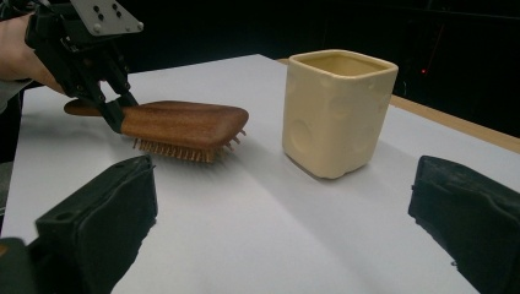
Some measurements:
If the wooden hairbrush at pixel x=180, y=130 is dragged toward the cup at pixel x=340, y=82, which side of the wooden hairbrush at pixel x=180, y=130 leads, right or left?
right
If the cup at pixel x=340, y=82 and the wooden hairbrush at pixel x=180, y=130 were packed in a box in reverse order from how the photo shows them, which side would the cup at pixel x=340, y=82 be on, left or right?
left
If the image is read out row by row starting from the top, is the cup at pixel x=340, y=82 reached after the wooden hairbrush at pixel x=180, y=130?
no
